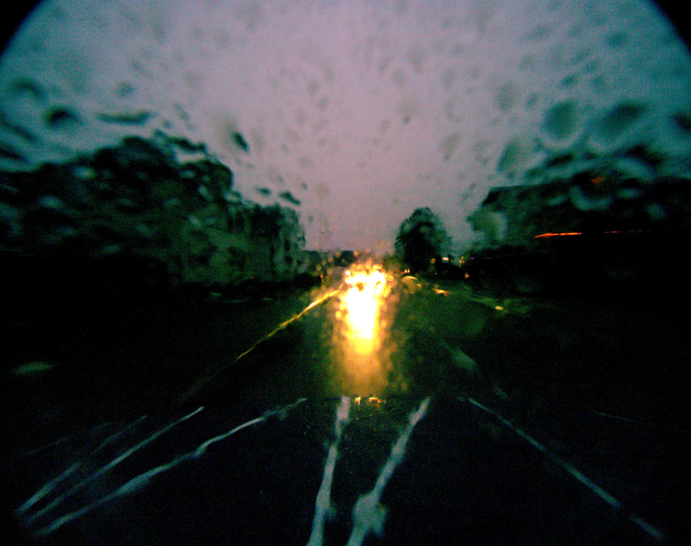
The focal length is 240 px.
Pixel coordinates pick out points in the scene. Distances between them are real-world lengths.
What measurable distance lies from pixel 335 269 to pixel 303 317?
210ft

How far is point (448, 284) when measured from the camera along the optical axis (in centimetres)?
2855

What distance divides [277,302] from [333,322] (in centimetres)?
734

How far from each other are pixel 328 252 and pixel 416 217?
33.0 metres

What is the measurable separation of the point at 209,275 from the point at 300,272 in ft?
69.9

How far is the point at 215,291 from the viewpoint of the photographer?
52.7ft

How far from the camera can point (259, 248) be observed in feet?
91.0

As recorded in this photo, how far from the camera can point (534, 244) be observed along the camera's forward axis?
22.0 meters

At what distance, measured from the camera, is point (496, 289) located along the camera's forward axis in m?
19.3

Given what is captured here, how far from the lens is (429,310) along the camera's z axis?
10.2 meters

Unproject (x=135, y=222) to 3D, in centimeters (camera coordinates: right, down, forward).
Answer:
(-1092, -275, 1252)

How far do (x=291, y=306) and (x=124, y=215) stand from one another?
32.8 ft

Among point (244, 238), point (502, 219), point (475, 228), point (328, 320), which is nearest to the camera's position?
point (328, 320)

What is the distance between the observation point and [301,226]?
117ft

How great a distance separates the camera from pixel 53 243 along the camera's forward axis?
499 inches

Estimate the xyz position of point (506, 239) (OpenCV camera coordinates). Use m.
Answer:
(17.71, -3.96, 26.84)

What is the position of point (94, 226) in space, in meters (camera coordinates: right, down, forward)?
(-13.23, -2.58, 12.73)

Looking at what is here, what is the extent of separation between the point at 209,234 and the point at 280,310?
27.8 ft

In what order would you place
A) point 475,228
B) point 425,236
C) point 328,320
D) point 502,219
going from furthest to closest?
point 425,236 → point 475,228 → point 502,219 → point 328,320

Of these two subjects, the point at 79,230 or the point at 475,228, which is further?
the point at 475,228

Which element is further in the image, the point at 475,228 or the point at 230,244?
the point at 475,228

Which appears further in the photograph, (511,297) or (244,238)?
(244,238)

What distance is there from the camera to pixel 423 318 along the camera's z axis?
28.0 ft
